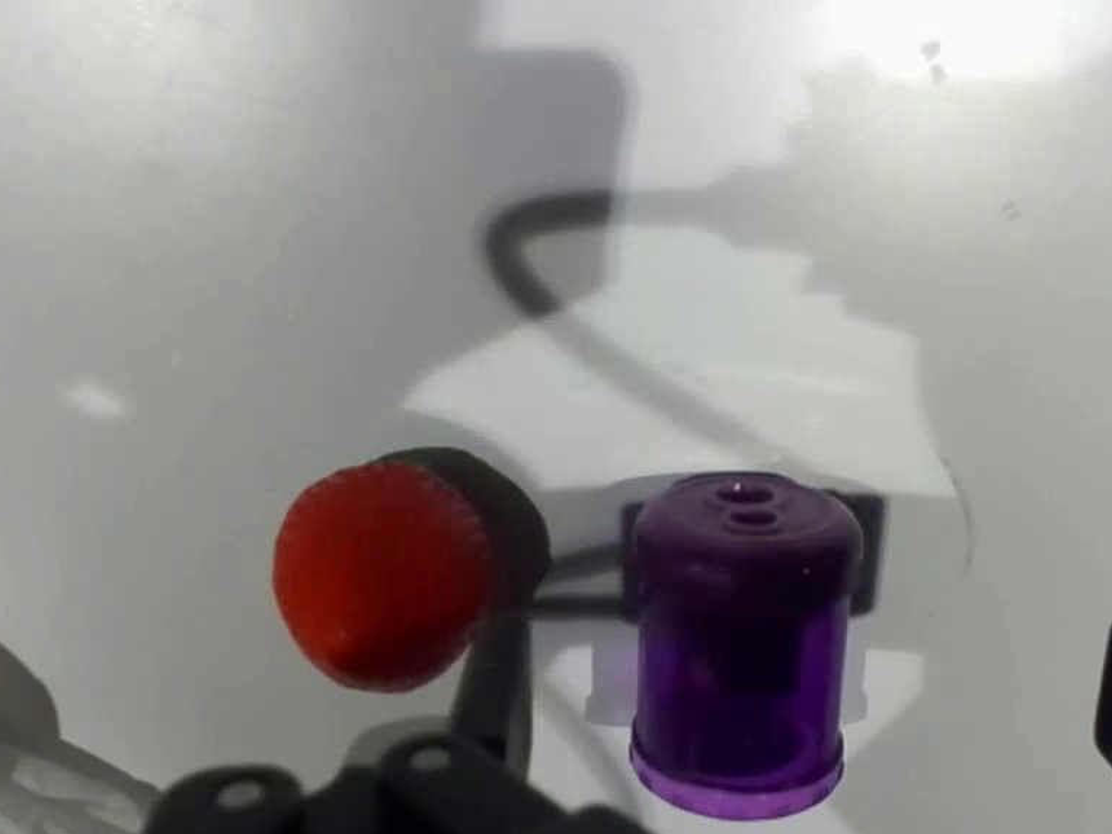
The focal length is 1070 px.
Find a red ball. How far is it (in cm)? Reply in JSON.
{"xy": [384, 546], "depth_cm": 20.1}
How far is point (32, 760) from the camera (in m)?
0.242
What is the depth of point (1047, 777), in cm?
26.6
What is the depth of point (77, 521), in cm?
23.1
